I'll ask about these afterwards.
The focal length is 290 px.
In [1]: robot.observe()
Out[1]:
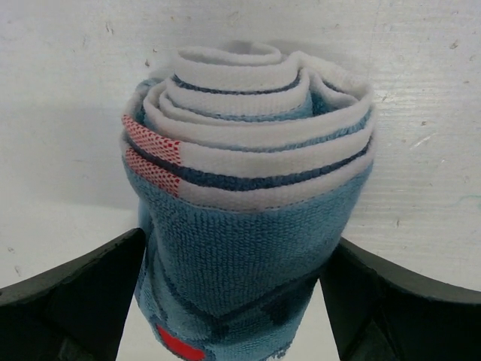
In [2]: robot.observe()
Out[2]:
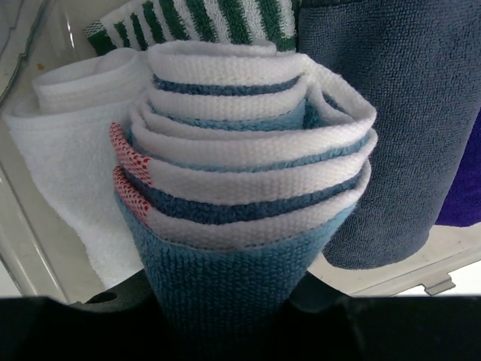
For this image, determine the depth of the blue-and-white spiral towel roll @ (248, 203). Approximately 2.4 inches
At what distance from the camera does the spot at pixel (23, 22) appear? Approximately 6.8 inches
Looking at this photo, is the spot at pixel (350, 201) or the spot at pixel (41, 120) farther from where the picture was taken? The spot at pixel (41, 120)
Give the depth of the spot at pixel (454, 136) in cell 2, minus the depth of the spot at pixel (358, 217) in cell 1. -1.0 inches
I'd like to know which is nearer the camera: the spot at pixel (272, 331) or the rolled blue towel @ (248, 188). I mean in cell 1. The rolled blue towel @ (248, 188)
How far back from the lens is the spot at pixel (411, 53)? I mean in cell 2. Approximately 4.4 inches
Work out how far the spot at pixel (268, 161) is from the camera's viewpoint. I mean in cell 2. Approximately 2.5 inches
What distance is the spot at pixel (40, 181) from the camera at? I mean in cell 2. Approximately 4.9 inches
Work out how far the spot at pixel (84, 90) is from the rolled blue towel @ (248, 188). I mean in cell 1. Approximately 3.7 inches
